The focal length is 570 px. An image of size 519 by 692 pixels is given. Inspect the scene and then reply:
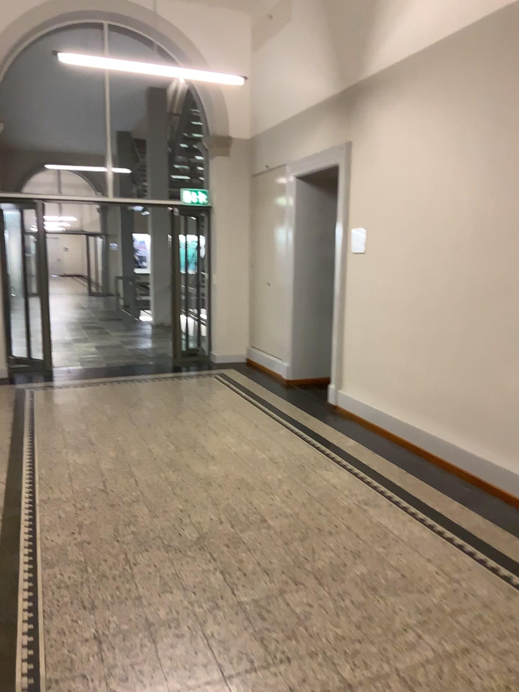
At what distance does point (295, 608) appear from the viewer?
98.0 inches

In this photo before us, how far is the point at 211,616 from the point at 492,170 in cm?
304

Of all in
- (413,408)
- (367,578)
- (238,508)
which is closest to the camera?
(367,578)

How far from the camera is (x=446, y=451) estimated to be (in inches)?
164

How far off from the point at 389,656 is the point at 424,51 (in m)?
3.97

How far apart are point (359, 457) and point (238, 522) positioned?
139 centimetres

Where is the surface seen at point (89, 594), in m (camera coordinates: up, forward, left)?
(-1.14, 2.56, 0.75)

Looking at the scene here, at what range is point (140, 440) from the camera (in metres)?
4.66

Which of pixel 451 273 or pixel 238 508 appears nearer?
pixel 238 508

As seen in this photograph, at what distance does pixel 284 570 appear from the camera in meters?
2.79

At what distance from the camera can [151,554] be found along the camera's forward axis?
115 inches

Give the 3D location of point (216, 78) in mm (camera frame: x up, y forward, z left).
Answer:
(2195, 4852, 356)

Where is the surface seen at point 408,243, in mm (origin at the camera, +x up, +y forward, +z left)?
(745, 4504, -1173)

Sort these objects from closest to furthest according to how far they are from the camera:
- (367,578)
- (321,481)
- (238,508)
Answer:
(367,578), (238,508), (321,481)

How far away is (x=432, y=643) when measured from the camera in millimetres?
2271

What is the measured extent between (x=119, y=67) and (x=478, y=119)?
2689mm

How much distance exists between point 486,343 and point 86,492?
9.01ft

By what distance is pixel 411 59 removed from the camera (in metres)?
4.38

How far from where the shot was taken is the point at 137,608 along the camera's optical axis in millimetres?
2473

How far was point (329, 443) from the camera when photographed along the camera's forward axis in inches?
184

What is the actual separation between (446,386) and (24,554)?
292cm

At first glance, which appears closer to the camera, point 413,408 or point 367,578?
point 367,578
